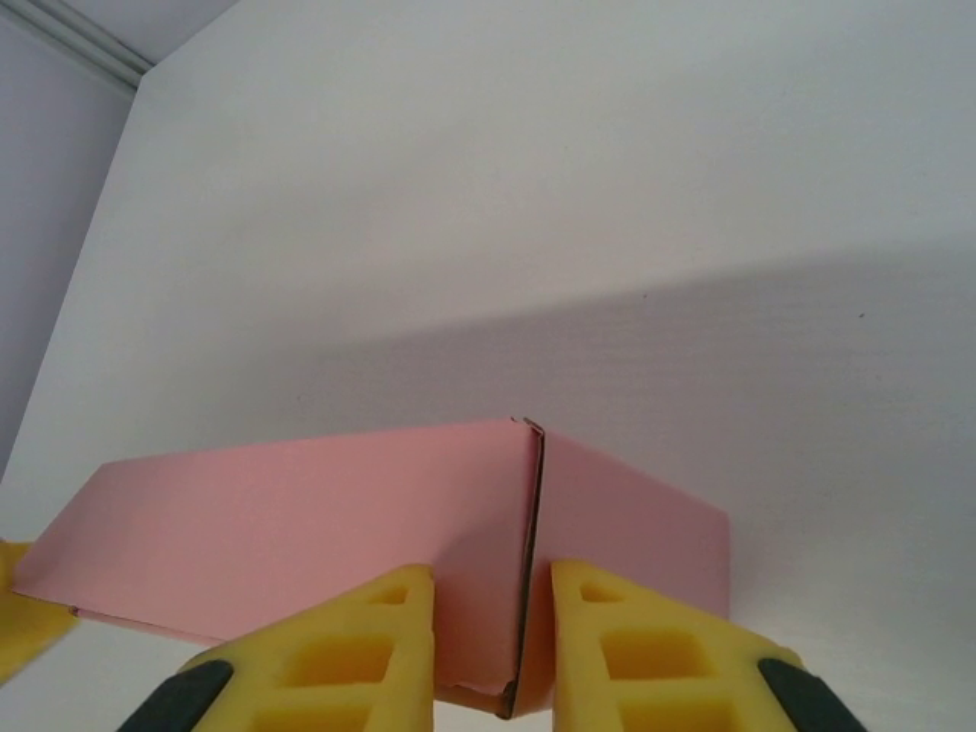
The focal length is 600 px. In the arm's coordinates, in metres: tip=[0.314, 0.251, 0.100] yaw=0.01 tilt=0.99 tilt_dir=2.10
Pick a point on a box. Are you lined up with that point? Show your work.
Box: at (307, 526)
Where the gripper would land, going straight down: (496, 591)
Offset right in the image ≈ -0.038 m
Offset up in the image ≈ 0.011 m
Image right, in the arm's axes = (cos(yaw), sin(yaw)) = (cos(0.01), sin(0.01)) = (1.000, 0.010)
Image up, in the arm's axes = (-sin(yaw), cos(yaw)) = (-0.010, 1.000)
Move = offset right · image right + offset up · image up = -0.038 · (1.000, 0.010) + 0.011 · (-0.010, 1.000) = (-0.038, 0.011) m
New position = tip + move = (0.314, 0.251) + (-0.038, 0.011) = (0.276, 0.262) m
Length of the move = √((-0.038)² + 0.011²) = 0.040 m
Lined up (within 0.02 m)? 0.040 ≥ 0.02, so no
